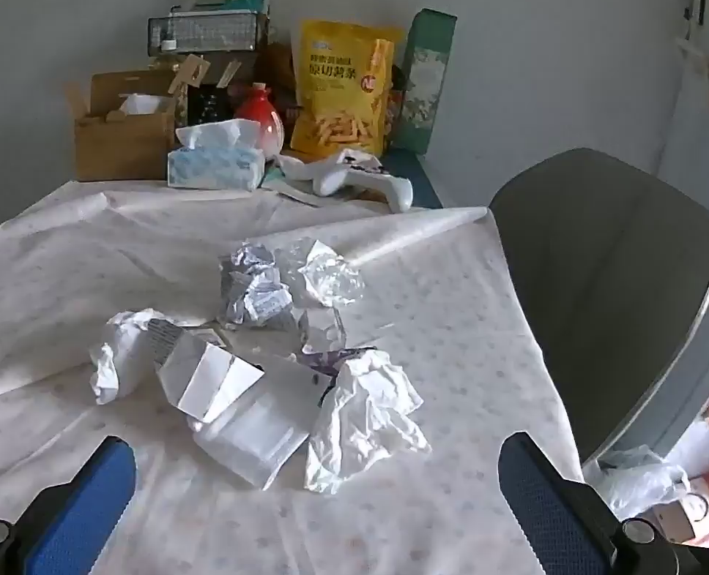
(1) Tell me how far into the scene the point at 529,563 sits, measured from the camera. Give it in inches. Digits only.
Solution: 9.0
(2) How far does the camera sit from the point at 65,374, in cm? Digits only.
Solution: 29.6
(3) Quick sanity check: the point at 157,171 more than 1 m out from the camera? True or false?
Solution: false
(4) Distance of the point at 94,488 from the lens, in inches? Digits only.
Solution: 3.1
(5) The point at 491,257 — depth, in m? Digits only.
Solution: 0.603
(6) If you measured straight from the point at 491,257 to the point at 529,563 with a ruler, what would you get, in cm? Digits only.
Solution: 43.7
